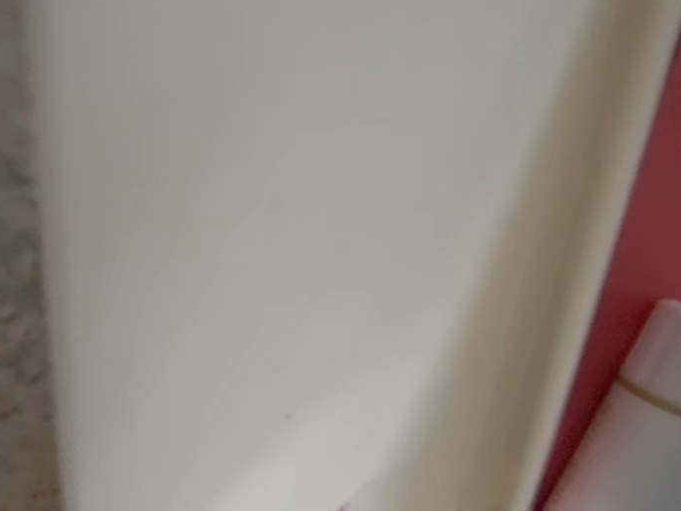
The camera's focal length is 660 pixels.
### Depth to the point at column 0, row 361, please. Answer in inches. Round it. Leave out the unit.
2

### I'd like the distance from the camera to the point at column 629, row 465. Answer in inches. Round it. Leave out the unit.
6

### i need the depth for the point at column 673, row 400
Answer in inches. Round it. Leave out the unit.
6

